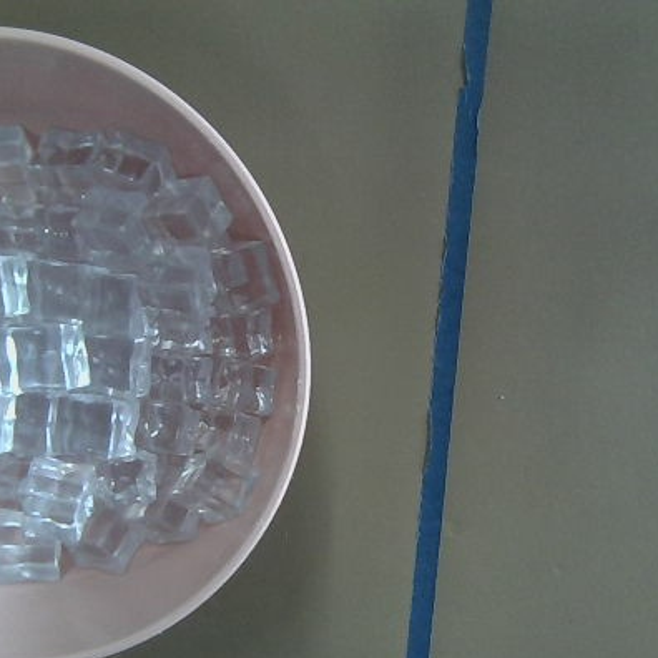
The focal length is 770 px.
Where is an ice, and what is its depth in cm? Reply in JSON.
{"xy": [40, 356], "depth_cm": 28.2}
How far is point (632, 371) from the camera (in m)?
0.33
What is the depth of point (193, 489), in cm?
29.0
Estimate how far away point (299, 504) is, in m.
0.34
